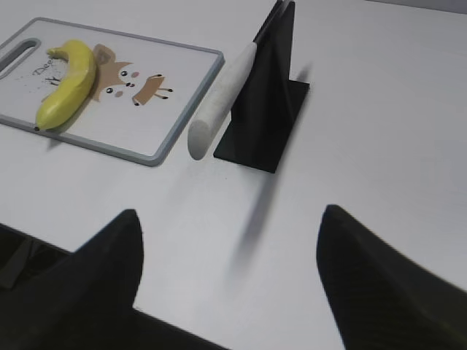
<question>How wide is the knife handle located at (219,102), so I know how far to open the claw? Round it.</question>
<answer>2 centimetres</answer>
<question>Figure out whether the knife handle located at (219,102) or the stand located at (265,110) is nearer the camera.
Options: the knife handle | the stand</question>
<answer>the knife handle</answer>
